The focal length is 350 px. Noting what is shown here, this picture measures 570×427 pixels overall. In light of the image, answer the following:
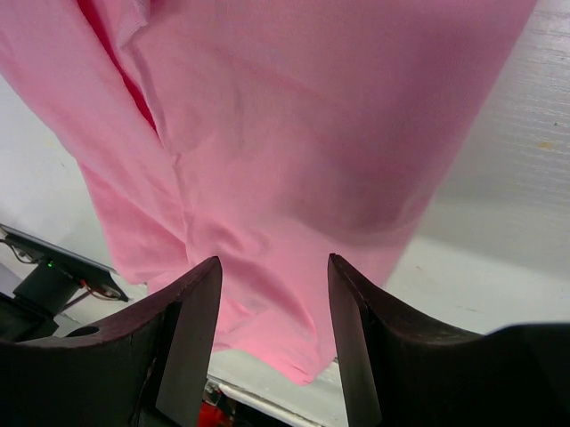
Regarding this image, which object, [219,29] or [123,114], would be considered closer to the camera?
[219,29]

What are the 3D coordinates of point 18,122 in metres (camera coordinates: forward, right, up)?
(0.242, -0.187, 0.065)

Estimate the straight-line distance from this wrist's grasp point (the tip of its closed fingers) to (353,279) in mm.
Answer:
46

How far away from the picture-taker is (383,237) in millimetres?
174

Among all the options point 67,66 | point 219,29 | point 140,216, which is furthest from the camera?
point 140,216

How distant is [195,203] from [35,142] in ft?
0.476

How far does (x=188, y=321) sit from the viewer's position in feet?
0.313

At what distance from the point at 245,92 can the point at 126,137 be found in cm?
9.4

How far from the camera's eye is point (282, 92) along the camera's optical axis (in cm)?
12.8

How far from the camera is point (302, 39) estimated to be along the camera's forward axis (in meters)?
0.110

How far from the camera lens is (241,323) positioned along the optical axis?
340mm

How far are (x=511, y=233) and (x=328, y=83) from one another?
3.84 inches

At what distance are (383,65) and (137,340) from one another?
98mm

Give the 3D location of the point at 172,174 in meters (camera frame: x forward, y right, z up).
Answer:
(0.201, -0.065, 0.024)

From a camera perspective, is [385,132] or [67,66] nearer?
[385,132]

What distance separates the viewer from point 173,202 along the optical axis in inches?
8.82

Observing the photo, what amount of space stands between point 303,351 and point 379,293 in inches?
10.82

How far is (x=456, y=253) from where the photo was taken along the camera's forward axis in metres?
0.165

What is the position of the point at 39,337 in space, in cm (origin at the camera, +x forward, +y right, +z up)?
(44.2, -31.4, -15.4)

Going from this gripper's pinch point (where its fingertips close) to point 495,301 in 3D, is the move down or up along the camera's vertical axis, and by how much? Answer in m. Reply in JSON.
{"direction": "down", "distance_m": 0.025}

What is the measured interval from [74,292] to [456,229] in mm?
521

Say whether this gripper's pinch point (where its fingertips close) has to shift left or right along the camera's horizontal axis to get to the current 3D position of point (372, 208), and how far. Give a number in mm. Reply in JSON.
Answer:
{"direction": "right", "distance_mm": 44}

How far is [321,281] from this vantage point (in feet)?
0.775

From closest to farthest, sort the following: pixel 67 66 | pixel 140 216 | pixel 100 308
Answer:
pixel 67 66 < pixel 140 216 < pixel 100 308

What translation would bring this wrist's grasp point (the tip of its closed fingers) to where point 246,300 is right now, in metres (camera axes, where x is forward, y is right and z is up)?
(0.131, -0.027, -0.048)

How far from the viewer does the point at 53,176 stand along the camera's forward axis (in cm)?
29.0

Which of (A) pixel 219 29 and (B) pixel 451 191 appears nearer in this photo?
(A) pixel 219 29
